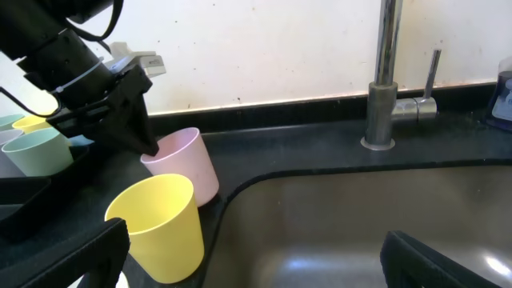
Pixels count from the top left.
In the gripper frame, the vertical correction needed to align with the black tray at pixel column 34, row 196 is 0.144 m down.
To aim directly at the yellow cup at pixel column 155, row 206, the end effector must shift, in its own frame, down.
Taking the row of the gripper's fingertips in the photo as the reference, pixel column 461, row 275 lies below it.
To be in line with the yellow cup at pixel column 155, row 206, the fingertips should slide 0.105 m to the left.
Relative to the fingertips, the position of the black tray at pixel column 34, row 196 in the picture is higher.
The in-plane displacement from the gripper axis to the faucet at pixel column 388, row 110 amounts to 0.184 m to the right and 0.055 m down.
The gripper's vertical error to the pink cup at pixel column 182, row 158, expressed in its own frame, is 0.074 m down.
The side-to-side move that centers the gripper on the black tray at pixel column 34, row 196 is 0.294 m to the left.
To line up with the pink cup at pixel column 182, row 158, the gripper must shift left.
